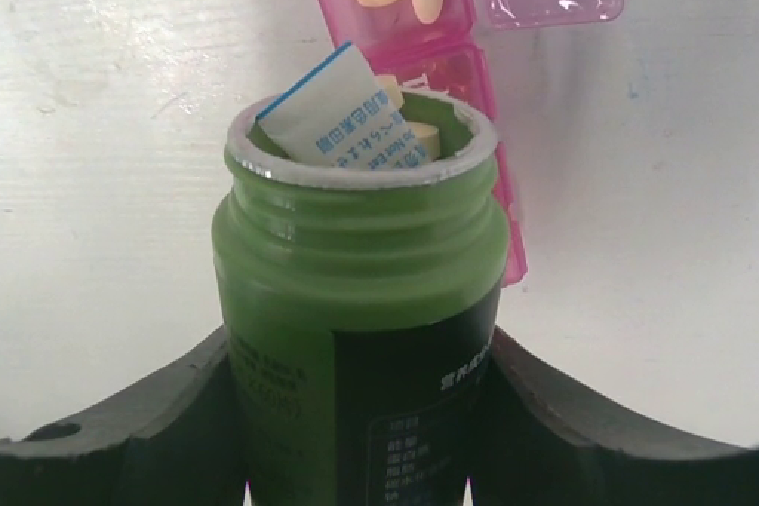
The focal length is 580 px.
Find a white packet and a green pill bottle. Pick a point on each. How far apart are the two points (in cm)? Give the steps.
White packet: pixel (335, 120), depth ≈ 10.0 cm
Green pill bottle: pixel (360, 276), depth ≈ 8.1 cm
Gap in the image plane ≈ 2.7 cm
Depth gap = 10.0 − 8.1 = 1.9 cm
Straight-line distance = √(gap in the image plane² + depth gap²) = √(2.7² + 1.9²) = 3.3 cm
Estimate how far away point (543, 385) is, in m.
0.10
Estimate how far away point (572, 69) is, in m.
0.18
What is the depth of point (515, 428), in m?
0.09
